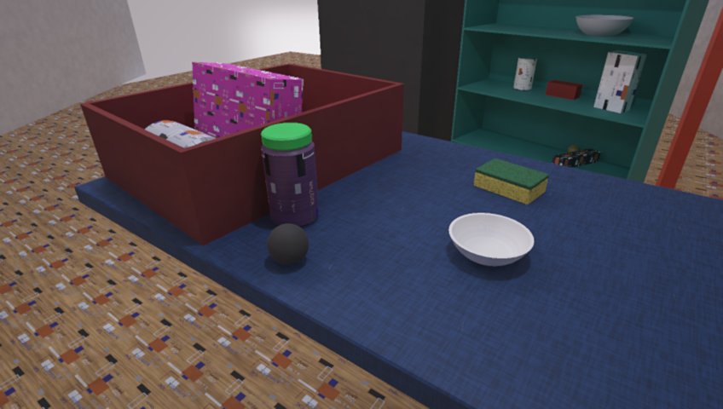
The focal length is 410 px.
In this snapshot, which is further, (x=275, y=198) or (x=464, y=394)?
(x=275, y=198)

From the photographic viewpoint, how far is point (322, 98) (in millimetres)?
829

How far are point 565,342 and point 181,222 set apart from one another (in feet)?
1.46

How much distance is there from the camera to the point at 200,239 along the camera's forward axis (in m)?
0.49

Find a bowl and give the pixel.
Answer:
(490,239)

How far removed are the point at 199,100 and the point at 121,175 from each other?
0.543ft

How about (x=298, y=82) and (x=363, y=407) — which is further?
(x=363, y=407)

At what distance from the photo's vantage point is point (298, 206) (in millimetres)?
506

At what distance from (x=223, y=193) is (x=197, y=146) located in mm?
68

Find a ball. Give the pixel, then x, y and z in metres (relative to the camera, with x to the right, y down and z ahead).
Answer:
[287, 244], at (-0.078, 0.042, 0.432)

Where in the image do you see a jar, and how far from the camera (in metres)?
[290,174], 0.483 metres

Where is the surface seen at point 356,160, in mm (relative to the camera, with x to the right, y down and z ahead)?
(-8, -71, 666)

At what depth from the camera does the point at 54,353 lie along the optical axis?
53.05 inches

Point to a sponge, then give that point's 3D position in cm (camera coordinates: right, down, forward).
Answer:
(511, 181), at (20.9, -3.3, 57.4)

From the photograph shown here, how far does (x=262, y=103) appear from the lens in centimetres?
56.0

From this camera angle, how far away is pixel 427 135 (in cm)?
196.5

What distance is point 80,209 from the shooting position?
218.5 centimetres

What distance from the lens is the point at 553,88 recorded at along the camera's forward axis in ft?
4.93

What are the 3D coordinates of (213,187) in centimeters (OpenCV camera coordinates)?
(-17.2, -2.0, 47.9)

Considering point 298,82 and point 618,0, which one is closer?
point 298,82

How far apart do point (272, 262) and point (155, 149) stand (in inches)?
7.50
